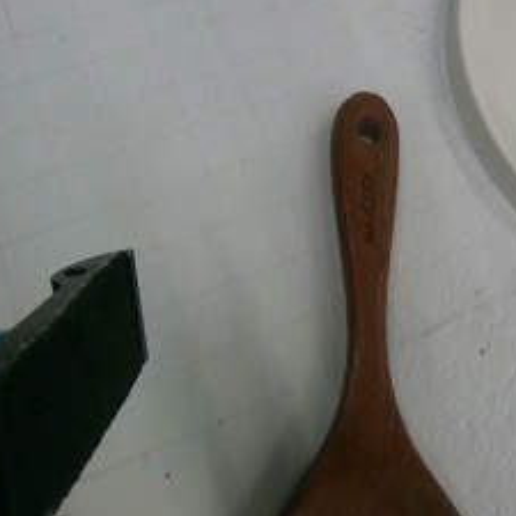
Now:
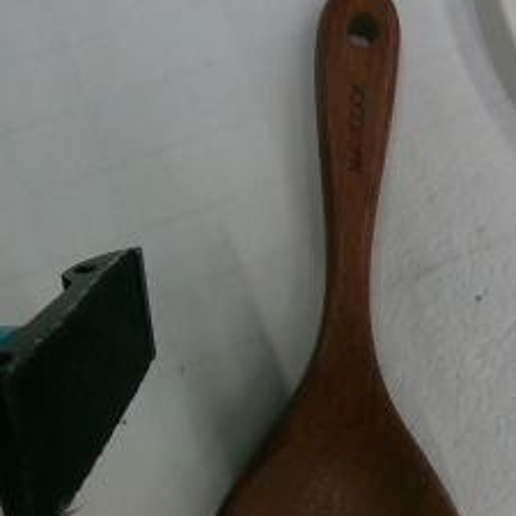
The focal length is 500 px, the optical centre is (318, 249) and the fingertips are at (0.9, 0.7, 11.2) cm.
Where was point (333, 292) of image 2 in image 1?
[356, 345]
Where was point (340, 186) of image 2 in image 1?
[357, 255]
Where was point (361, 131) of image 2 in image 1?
[372, 210]
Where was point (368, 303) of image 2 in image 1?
[386, 357]
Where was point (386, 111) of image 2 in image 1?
[391, 194]
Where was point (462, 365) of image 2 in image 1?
[472, 413]
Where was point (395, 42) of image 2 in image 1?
[395, 139]
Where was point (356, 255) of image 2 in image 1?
[374, 313]
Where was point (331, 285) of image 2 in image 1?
[353, 339]
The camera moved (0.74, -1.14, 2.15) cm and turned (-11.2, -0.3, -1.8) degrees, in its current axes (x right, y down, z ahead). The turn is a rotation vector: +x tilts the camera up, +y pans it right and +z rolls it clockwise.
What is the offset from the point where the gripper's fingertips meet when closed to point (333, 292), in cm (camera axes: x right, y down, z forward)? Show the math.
Match in image 1: (356, 345)
Lens distortion: small
Without the rotation = (356, 345) rotated by (11.2, 0.3, 1.8) degrees = (356, 247)
Parallax in y = 247 − 292 = -45 px
Pixels from centre = 247 − 249 = -2 px
Depth = (focal length × move down − pixels from centre × move ahead) / parallax = (500 × (-1.14) − (-2) × 2.15) / (-45) = (-570 − (-4.3)) / (-45) = -565.7 / (-45) = 12.6 cm
Right of the camera = (x − centre x) × depth / focal length = (333 − 318) × 12.6 / 500 = 0.4 cm
Down from the camera = (y − centre y) × depth / focal length = (292 − 249) × 12.6 / 500 = 1.1 cm
Offset = (right, down, depth) − fingertips = (0.4, 1.1, 12.6) − (0.9, 0.7, 11.2) = (-0.5, 0.4, 1.4) cm
Would the fingertips close on that exact spot? maybe
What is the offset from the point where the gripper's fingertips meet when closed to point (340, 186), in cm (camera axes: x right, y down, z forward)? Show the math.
Match in image 1: (357, 255)
Lens distortion: small
Without the rotation = (357, 255) rotated by (11.2, 0.3, 1.8) degrees = (362, 158)
Parallax in y = 158 − 186 = -28 px
Pixels from centre = 158 − 249 = -91 px
Depth = (focal length × move down − pixels from centre × move ahead) / parallax = (500 × (-1.14) − (-91) × 2.15) / (-28) = (-570 − (-195.65)) / (-28) = -374.35 / (-28) = 13.4 cm
Right of the camera = (x − centre x) × depth / focal length = (340 − 318) × 13.4 / 500 = 0.6 cm
Down from the camera = (y − centre y) × depth / focal length = (186 − 249) × 13.4 / 500 = -1.7 cm
Offset = (right, down, depth) − fingertips = (0.6, -1.7, 13.4) − (0.9, 0.7, 11.2) = (-0.3, -2.4, 2.2) cm
Would the fingertips close on that exact spot? no
